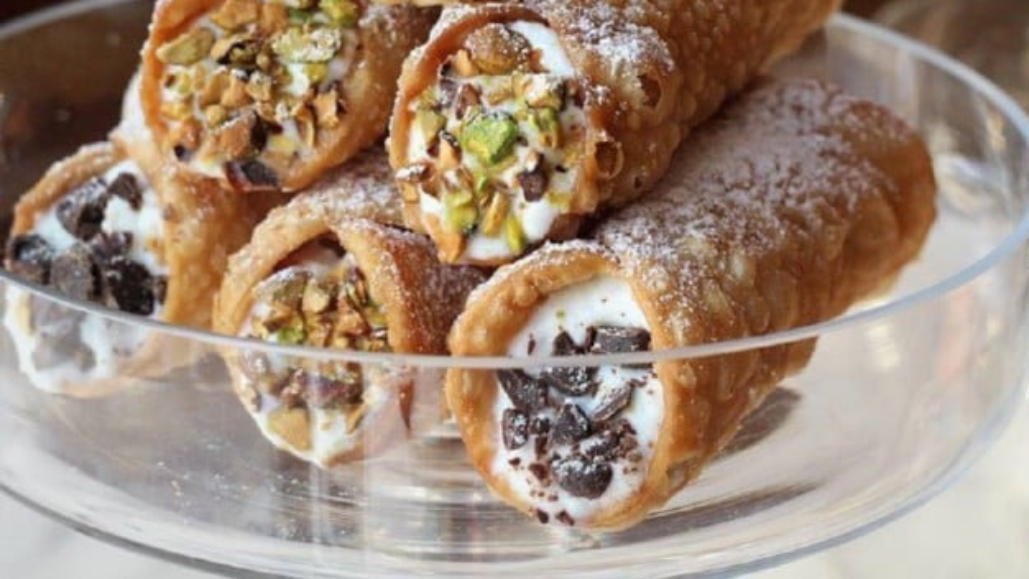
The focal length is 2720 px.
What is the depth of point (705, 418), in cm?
39.2
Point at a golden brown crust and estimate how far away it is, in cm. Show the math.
Location: (724, 265)
Edges: (470, 453), (908, 130)
Apparent size = sqrt((908 - 470)^2 + (453 - 130)^2) = 544 px
Physical size: about 8.5 cm
Distance = focal length * physical size / apparent size = 2720 * 8.5 / 544 = 42.5 cm
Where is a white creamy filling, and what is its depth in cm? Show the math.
Location: (607, 379)
Edges: (571, 517), (597, 277)
Apparent size = sqrt((597 - 571)^2 + (517 - 277)^2) = 241 px
Physical size: about 3.5 cm
Distance = focal length * physical size / apparent size = 2720 * 3.5 / 241 = 39.5 cm
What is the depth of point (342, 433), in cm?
39.3
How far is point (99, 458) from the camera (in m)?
0.40
